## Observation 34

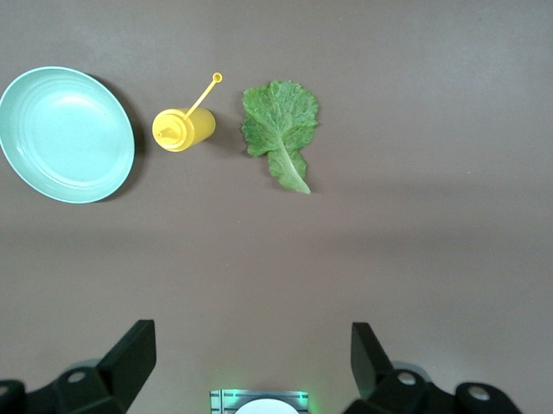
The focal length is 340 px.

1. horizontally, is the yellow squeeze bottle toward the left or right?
left
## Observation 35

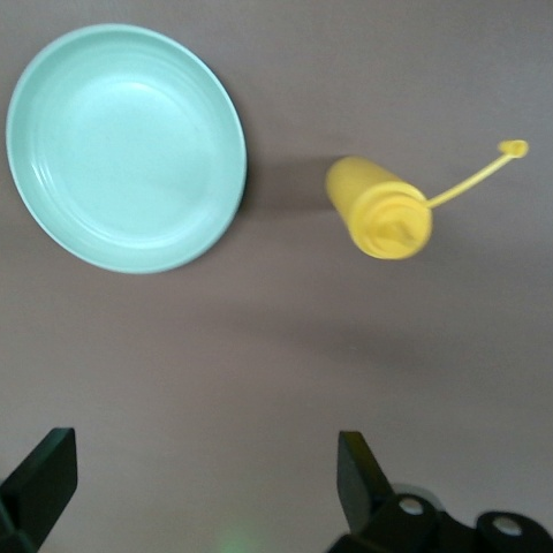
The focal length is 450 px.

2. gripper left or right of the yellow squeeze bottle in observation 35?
left
